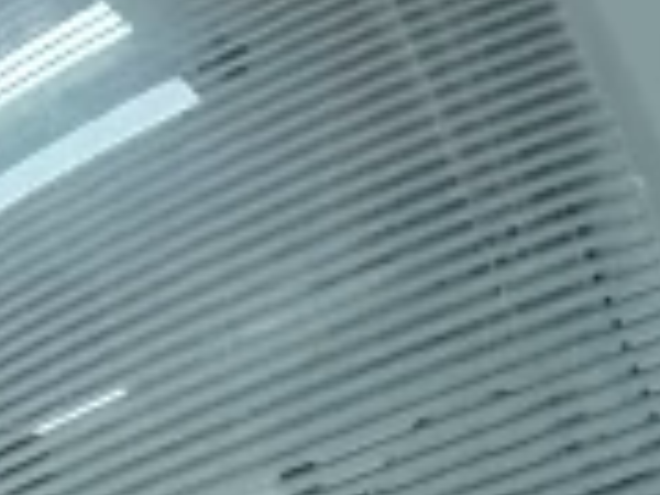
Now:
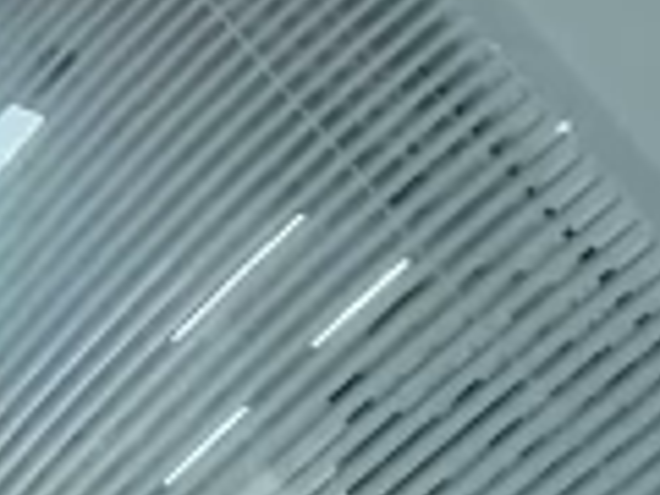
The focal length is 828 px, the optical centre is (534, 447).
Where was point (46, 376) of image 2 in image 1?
[120, 338]
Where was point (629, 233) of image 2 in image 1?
out of view
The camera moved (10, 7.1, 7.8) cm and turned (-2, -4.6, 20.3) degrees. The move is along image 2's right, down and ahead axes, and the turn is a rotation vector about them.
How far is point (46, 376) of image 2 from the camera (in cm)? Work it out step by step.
Same point in image 1: (120, 338)
Lens distortion: too large to triangulate
Depth: about 73.4 cm
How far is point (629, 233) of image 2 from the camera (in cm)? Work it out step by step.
Same point in image 1: out of view, so can't triangulate
Depth: about 67.0 cm
